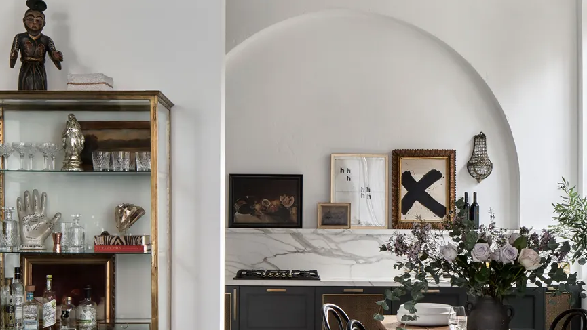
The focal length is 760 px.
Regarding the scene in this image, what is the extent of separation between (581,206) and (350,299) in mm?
1888

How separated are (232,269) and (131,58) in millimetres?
2834

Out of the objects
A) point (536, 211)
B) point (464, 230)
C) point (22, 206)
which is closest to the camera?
point (464, 230)

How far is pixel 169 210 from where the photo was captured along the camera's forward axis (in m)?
4.05

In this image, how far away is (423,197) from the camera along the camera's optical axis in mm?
6599

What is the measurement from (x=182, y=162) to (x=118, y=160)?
1.11ft

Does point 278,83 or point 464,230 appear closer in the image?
point 464,230

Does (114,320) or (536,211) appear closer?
(114,320)

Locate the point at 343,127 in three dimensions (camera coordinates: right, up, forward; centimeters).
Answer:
(44, 32, 674)

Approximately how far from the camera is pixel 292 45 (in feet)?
22.4

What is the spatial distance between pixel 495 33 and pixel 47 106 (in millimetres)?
4066

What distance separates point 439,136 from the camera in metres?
6.71

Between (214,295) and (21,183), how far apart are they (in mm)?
1139

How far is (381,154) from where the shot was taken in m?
6.69

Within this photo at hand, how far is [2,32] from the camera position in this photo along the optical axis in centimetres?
419

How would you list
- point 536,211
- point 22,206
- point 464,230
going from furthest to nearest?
1. point 536,211
2. point 22,206
3. point 464,230

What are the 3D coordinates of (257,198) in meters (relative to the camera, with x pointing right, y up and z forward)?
(-0.31, -0.30, 6.67)

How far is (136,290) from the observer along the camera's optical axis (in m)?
4.01

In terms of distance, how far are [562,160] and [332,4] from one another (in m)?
2.37

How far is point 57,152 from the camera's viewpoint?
3.99 m

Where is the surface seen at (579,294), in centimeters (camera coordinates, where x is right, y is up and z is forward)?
(228, -103, 593)

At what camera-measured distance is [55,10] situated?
4.20m

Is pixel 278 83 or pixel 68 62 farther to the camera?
pixel 278 83
